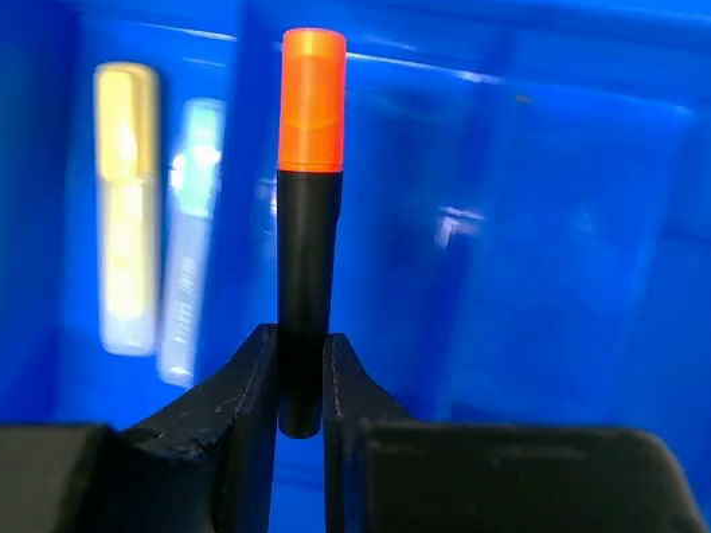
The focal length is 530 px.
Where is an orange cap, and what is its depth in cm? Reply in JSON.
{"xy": [315, 53], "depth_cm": 10.8}
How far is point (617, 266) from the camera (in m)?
0.21
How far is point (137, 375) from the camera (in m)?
0.24
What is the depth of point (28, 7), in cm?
18.5
